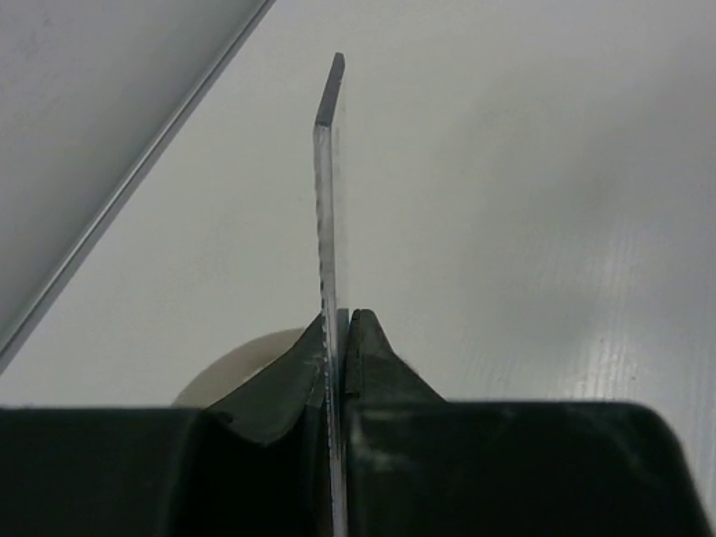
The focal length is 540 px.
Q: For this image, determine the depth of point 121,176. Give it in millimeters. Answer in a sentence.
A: The distance between the lens and point 121,176 is 579 mm.
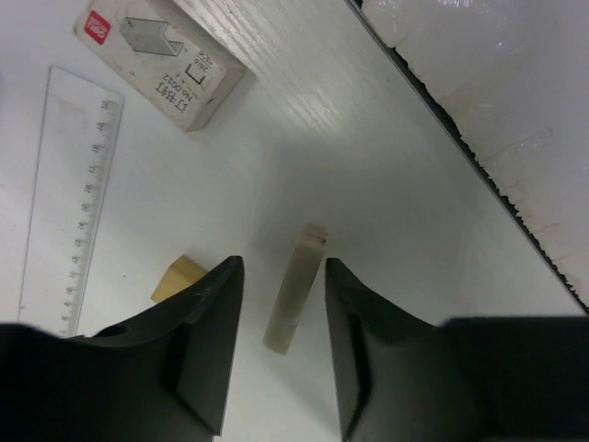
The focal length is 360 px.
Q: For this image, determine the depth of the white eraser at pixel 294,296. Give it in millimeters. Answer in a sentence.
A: The distance between the lens and the white eraser at pixel 294,296 is 144 mm.
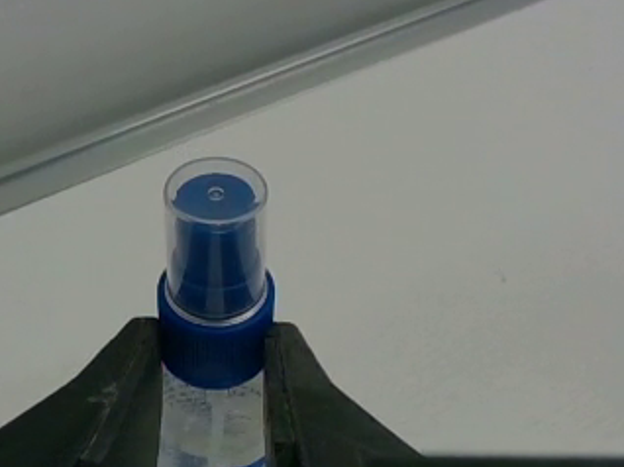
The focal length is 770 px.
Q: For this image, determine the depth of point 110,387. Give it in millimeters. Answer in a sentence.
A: The distance between the lens and point 110,387 is 105 mm.
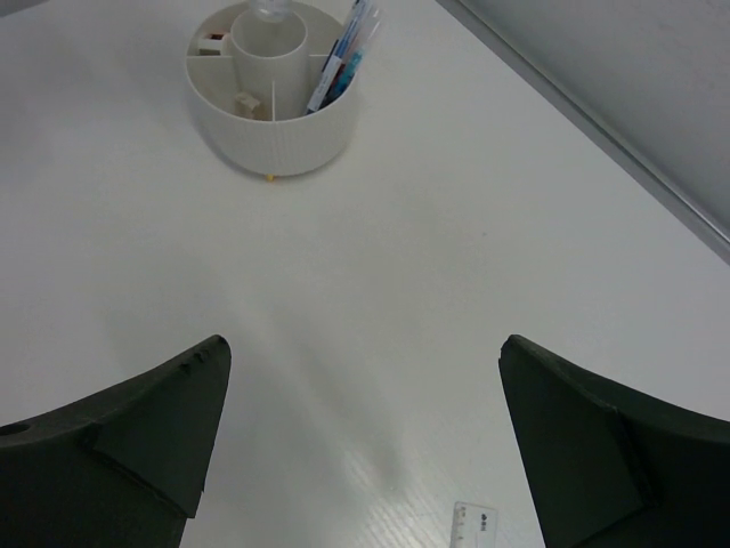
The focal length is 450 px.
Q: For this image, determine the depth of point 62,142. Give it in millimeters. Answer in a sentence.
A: The distance between the lens and point 62,142 is 441 mm.
